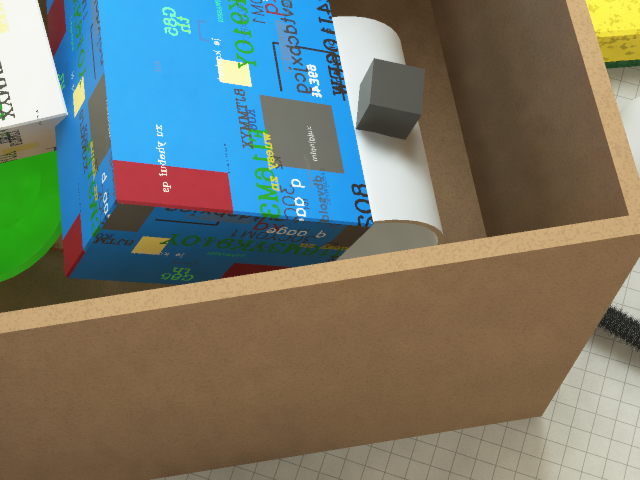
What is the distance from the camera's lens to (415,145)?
21.41 inches

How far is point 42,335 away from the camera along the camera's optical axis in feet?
1.145

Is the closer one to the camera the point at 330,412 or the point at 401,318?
the point at 401,318

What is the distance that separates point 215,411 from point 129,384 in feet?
0.190

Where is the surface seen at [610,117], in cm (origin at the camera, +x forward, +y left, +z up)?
(36.7, -9.3, 3.9)

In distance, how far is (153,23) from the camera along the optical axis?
1.287 ft

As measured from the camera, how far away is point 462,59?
0.579 meters

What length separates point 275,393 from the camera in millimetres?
446

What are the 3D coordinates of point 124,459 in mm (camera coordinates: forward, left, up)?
(502, 85, -96)

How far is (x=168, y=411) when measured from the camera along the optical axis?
445mm

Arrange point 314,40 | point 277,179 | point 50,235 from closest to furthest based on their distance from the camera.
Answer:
point 277,179 → point 314,40 → point 50,235

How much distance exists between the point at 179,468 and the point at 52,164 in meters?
0.154

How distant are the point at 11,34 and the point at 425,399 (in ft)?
0.738

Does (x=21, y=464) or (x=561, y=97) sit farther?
(x=21, y=464)

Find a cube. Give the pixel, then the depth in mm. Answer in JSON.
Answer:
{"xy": [390, 99], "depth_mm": 512}

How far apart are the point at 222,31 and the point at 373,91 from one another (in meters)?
0.121

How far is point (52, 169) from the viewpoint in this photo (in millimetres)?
539

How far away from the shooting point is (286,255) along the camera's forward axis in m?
0.406
